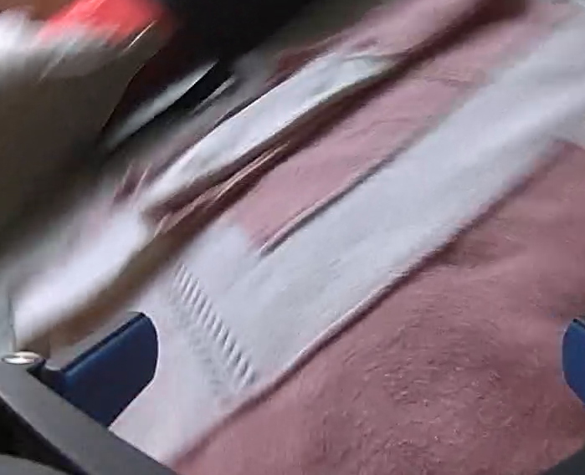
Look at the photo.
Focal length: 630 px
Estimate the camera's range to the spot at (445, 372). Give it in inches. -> 9.0
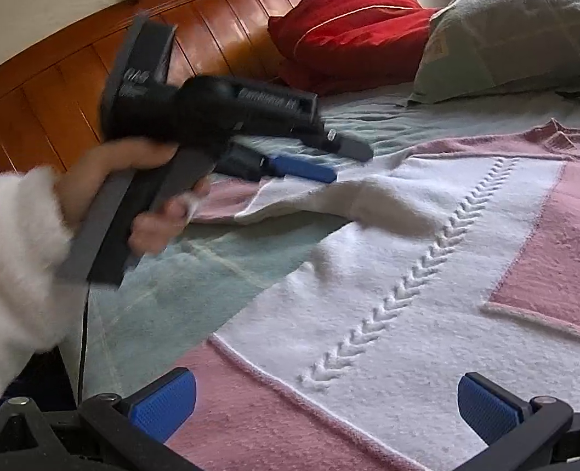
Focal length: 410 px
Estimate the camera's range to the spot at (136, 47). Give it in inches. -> 9.5
